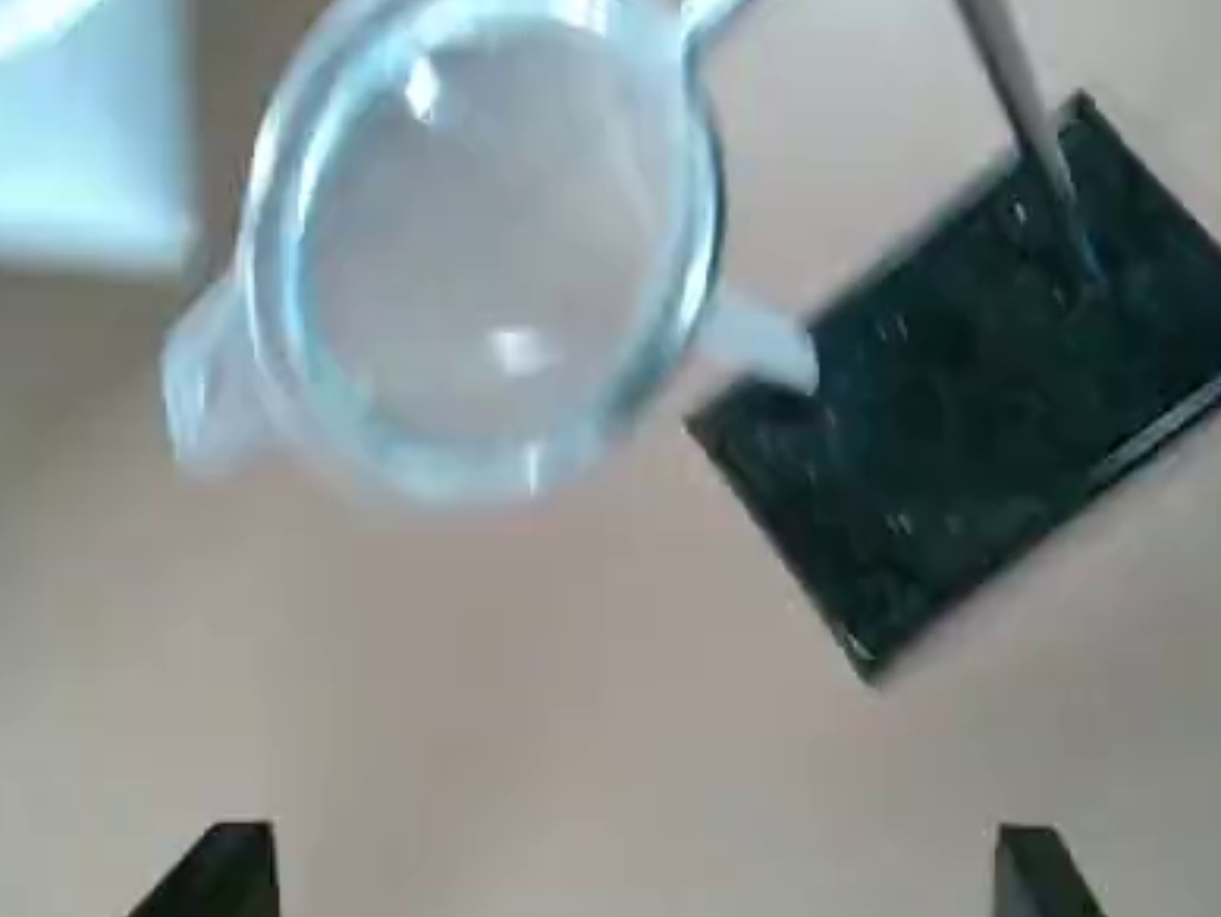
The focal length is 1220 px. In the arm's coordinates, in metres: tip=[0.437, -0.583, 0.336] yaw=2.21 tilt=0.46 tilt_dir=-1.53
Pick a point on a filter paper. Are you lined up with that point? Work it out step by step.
Filter paper: at (17, 117)
Spot straight below the gripper: (1040, 687)
Offset right in the image: about -0.117 m
Offset up in the image: about 0.113 m
Image right, in the arm's axes = (cos(yaw), sin(yaw)) = (cos(2.21), sin(2.21)) = (-0.597, 0.803)
Image up, in the arm's axes = (-sin(yaw), cos(yaw)) = (-0.803, -0.597)
Move = offset right * image right + offset up * image up = -0.117 * (-0.597, 0.803) + 0.113 * (-0.803, -0.597) = (-0.021, -0.161) m
New position = tip + move = (0.437, -0.583) + (-0.021, -0.161) = (0.416, -0.744) m
Length of the move = sqrt((-0.021)^2 + (-0.161)^2) = 0.162 m
Lined up (within 0.02 m)? 0.162 >= 0.02, so no
